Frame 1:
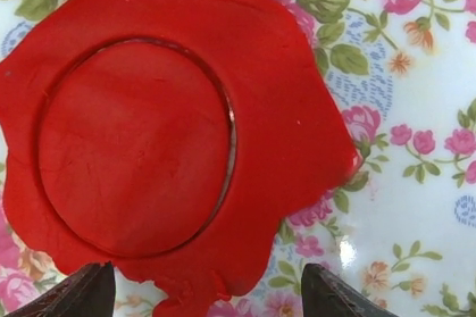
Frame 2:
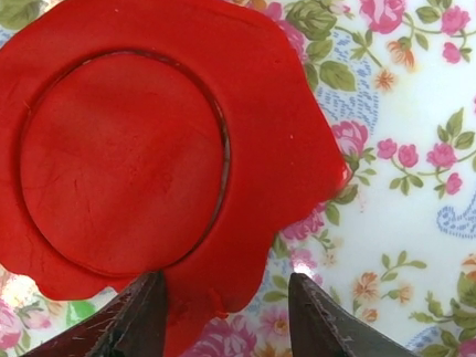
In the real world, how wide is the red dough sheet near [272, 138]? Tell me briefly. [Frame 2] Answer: 0.110 m wide.
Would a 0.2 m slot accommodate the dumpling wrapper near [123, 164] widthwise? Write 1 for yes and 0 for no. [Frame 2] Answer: 1
